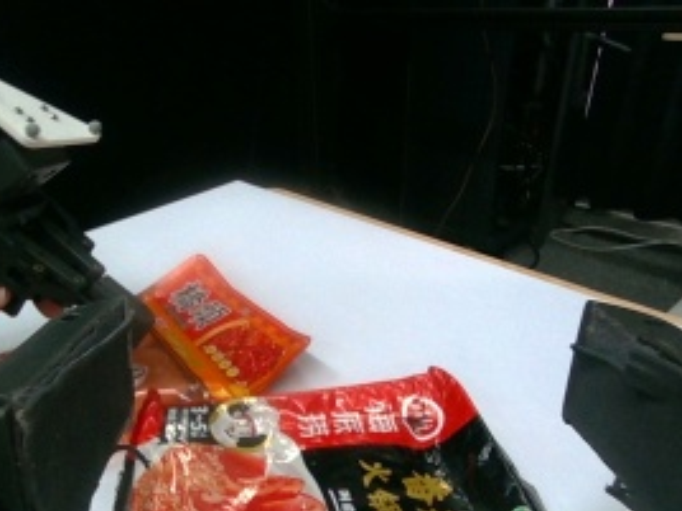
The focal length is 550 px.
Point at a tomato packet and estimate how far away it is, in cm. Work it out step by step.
Pixel: (337, 497)
Endpoints: (118, 501), (522, 485)
Size in the image = sqrt((522 - 118)**2 + (501 - 485)**2) = 404 px
Physical size ~ 19.7 cm
Distance from the camera = focal length * physical size / size in the image = 550 * 19.7 / 404 = 26.8 cm
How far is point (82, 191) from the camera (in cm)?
129.8
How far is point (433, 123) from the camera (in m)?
1.48
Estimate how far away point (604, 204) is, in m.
2.05
